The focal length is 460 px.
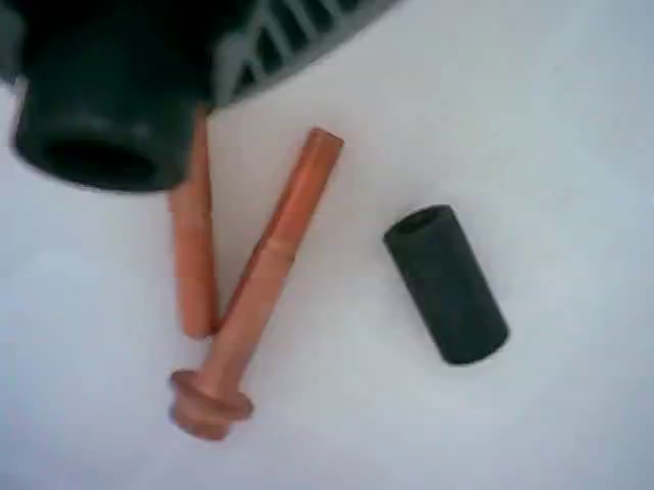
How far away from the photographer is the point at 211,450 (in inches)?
8.59

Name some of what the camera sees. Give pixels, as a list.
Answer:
- sleeve (97, 121)
